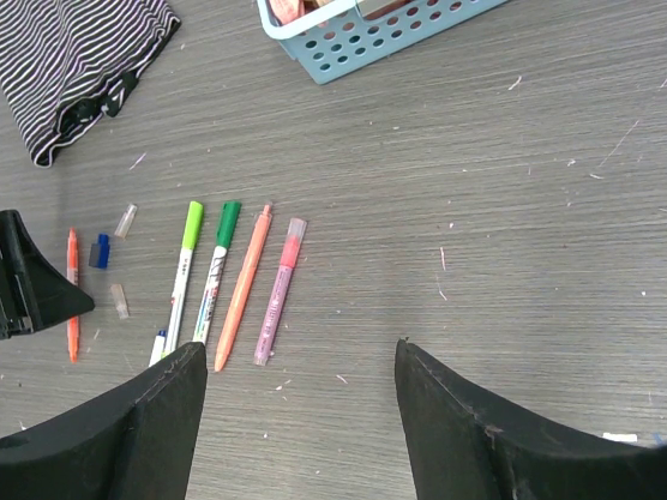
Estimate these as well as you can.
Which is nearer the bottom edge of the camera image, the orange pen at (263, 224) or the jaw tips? the jaw tips
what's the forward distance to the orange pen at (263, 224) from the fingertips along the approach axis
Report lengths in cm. approx. 21.0cm
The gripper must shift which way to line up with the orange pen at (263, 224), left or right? left
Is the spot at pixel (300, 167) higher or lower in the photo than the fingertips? higher
